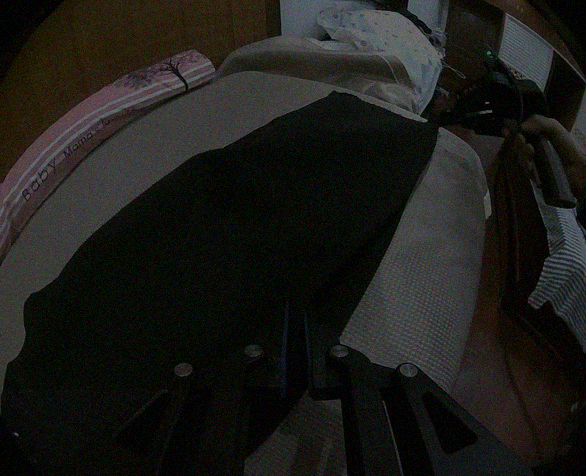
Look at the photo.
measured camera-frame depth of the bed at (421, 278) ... 142 millimeters
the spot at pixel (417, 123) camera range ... 269 millimeters
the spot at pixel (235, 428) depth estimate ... 43 millimeters
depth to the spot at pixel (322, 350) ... 78 millimeters
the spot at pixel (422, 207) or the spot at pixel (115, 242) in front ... the spot at pixel (115, 242)
